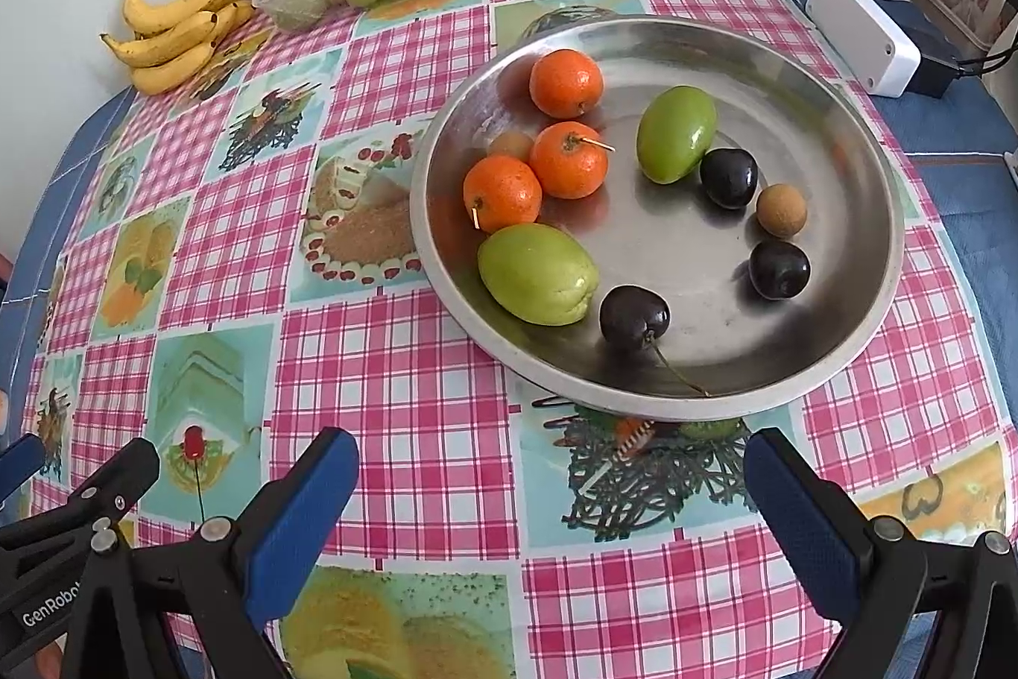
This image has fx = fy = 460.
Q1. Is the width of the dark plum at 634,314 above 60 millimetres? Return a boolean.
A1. False

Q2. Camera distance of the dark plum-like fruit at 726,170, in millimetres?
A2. 198

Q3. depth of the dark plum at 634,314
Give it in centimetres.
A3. 17.6

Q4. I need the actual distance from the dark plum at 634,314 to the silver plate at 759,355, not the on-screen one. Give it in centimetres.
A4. 5.8

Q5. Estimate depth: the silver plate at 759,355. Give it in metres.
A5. 0.177

